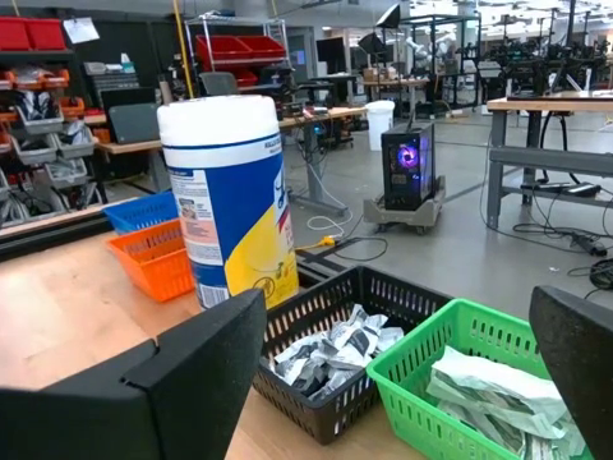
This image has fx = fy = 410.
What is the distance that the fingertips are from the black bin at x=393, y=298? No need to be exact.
27 cm
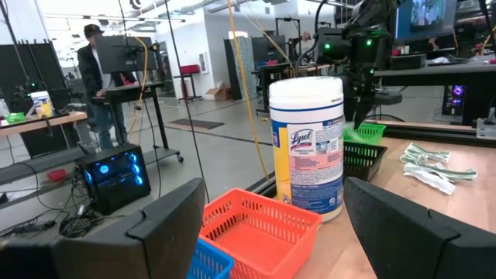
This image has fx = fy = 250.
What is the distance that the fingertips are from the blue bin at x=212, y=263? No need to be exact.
20 cm
